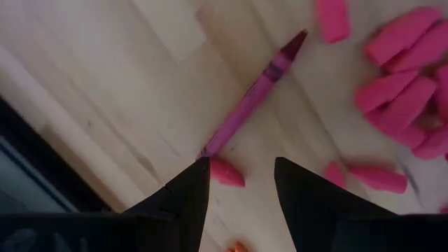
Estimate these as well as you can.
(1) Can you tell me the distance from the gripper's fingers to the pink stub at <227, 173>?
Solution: 2.8 cm away.
